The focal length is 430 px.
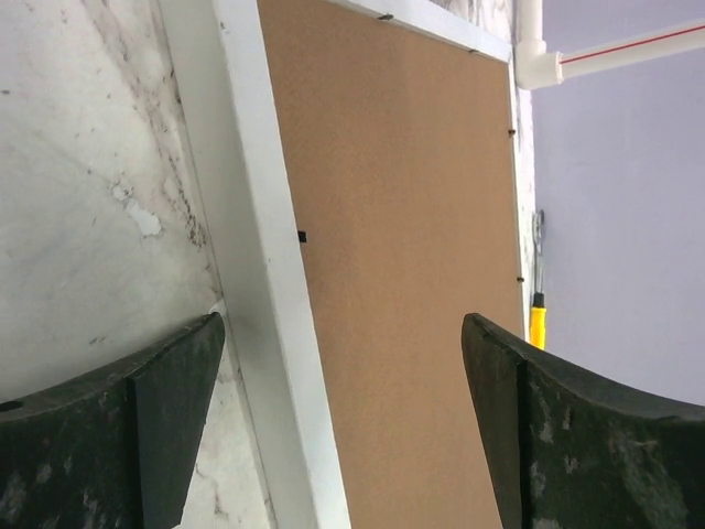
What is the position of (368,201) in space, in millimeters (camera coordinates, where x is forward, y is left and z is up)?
(204, -6, 31)

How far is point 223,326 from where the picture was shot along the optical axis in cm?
15.3

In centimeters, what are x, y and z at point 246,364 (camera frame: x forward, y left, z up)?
(16.0, 4.1, -3.6)

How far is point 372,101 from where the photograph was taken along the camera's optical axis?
8.09 inches

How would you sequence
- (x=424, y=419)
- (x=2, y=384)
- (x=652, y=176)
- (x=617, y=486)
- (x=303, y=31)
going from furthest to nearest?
(x=652, y=176), (x=424, y=419), (x=303, y=31), (x=2, y=384), (x=617, y=486)

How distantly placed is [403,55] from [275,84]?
10.5 cm

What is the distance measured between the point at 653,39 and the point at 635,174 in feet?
0.58

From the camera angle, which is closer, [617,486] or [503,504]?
[617,486]

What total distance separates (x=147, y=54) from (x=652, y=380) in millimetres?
670

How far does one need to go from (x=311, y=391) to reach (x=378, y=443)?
0.238ft

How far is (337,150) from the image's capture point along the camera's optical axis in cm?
18.3

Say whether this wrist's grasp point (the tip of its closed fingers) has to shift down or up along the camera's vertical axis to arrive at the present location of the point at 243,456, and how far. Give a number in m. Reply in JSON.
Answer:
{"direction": "down", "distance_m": 0.054}

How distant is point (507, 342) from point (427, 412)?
6.47 inches

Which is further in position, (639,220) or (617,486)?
(639,220)

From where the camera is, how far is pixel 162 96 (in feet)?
0.45

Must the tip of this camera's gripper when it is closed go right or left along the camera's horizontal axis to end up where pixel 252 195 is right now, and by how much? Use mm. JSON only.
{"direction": "left", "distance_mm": 27}

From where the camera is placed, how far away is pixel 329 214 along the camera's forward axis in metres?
0.18

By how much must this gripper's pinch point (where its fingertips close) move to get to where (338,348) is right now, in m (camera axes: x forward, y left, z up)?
(0.038, 0.002, -0.016)

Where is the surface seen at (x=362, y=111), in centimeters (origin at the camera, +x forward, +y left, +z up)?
(19.8, -0.3, 7.2)

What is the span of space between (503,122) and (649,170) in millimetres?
277

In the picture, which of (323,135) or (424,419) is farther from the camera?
(424,419)

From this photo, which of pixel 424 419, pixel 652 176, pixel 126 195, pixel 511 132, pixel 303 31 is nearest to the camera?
pixel 126 195

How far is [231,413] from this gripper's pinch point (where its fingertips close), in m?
0.06

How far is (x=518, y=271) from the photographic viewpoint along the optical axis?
42.4cm

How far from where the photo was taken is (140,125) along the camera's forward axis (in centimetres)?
13.1

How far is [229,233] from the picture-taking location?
0.15 meters

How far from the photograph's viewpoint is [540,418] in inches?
3.31
